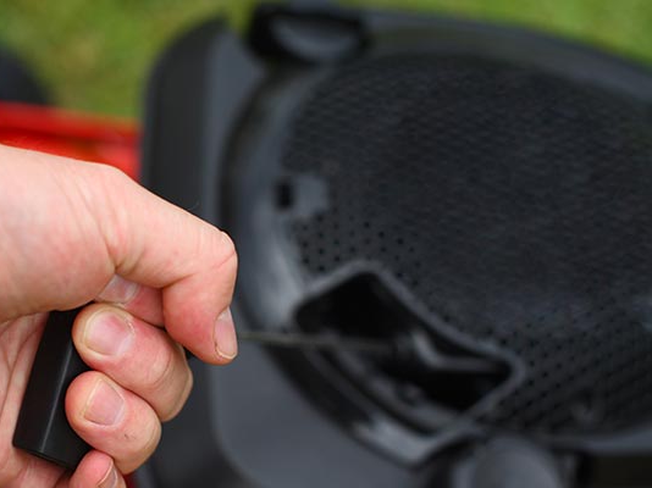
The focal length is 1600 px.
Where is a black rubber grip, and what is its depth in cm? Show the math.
Location: (50, 397)
Endpoints: (48, 460), (57, 311)
Size in the image = sqrt((57 - 48)^2 + (460 - 311)^2) = 149 px
Physical size ≈ 4.3 cm
Depth = focal length * physical size / size in the image = 1600 * 4.3 / 149 = 46.2 cm
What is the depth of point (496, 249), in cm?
54.7
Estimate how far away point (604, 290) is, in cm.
55.1
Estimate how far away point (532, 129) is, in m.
0.58
